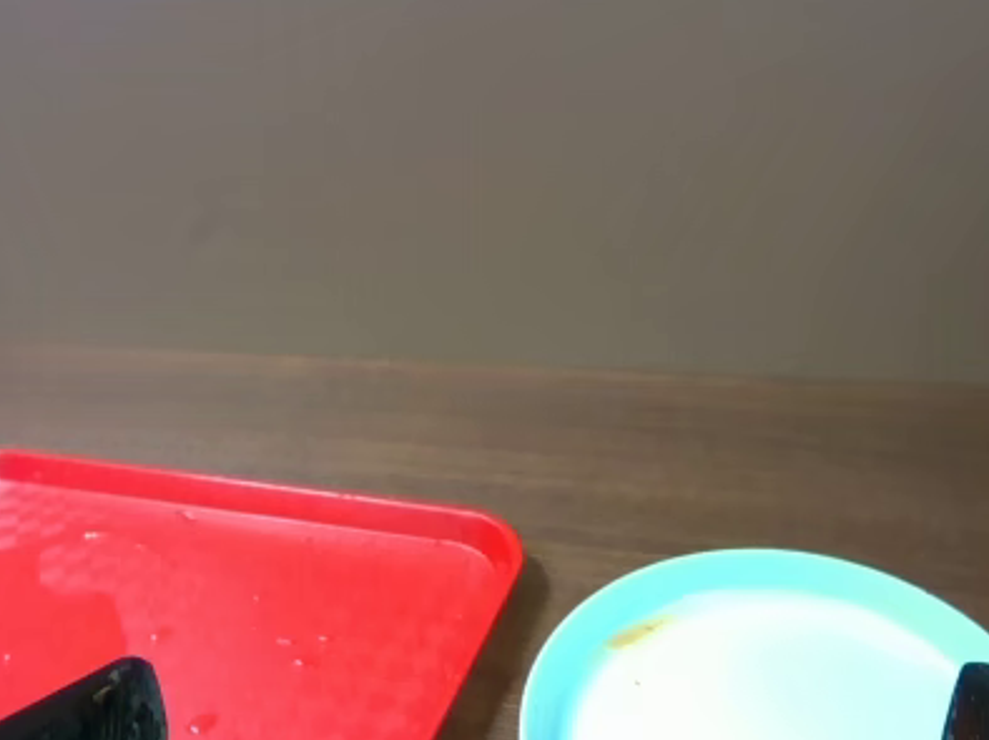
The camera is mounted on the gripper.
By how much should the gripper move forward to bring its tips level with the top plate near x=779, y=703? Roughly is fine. 17 cm
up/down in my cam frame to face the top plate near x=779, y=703 down
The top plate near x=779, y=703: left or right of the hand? right
